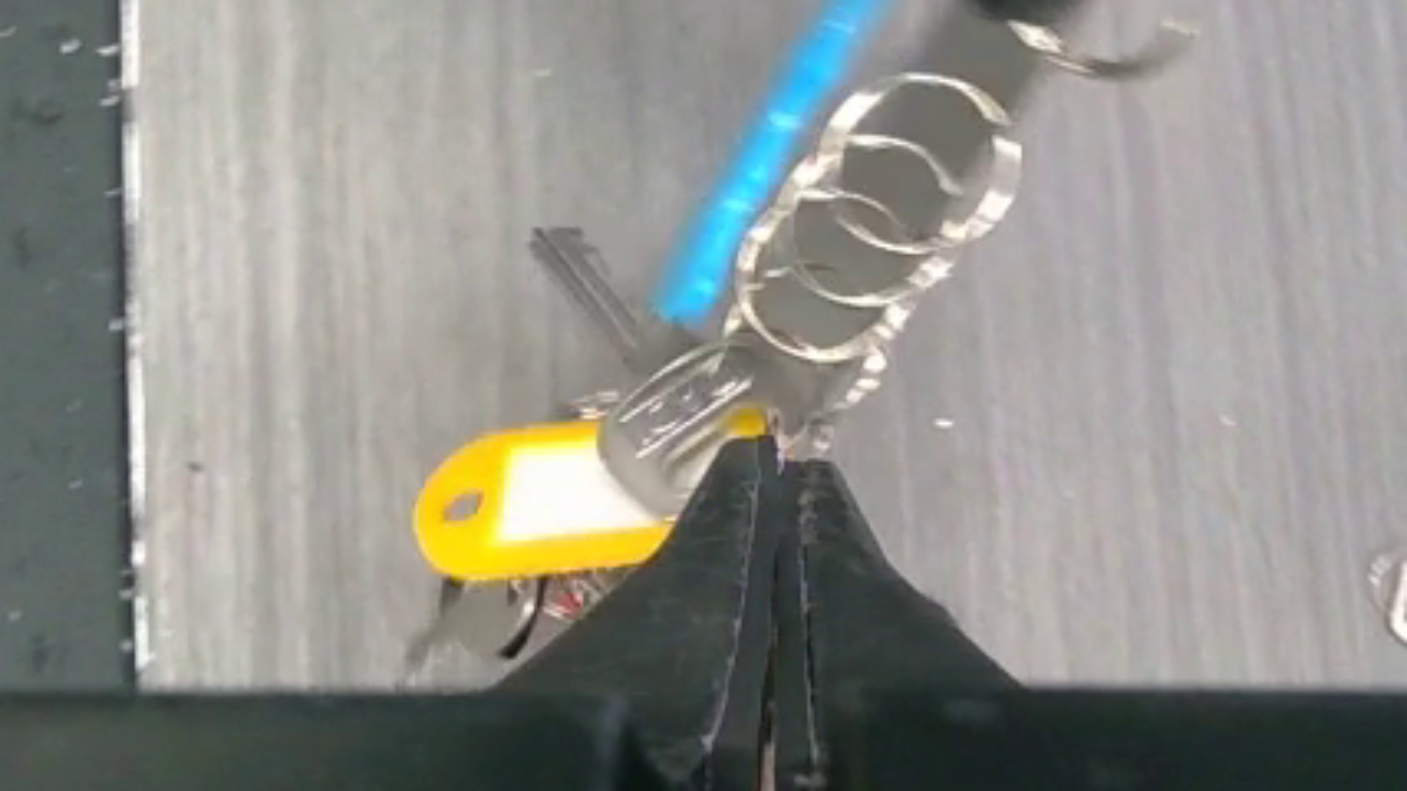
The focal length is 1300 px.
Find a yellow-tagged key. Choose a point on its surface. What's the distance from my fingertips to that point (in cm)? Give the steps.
Where the fingertips would meet: pixel (775, 484), depth ≈ 14.9 cm
Yellow-tagged key: pixel (525, 502), depth ≈ 15.5 cm
Ahead = object depth − fingertip depth = 15.5 − 14.9 = 0.6 cm
Right of the fingertips ≈ -3.0 cm
Down from the fingertips ≈ 0.3 cm
Total distance = √(ahead² + right² + down²) = √(0.6² + (-3.0)² + 0.3²) = 3.1 cm
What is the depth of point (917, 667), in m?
0.084
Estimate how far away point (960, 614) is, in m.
0.300
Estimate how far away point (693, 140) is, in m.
0.290
